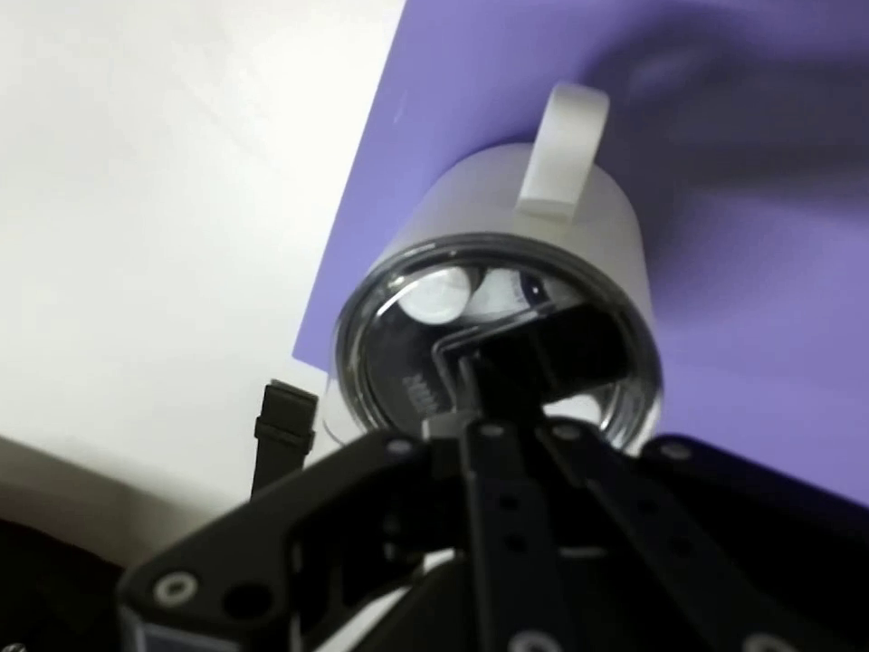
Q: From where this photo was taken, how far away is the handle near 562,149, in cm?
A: ~16.0 cm
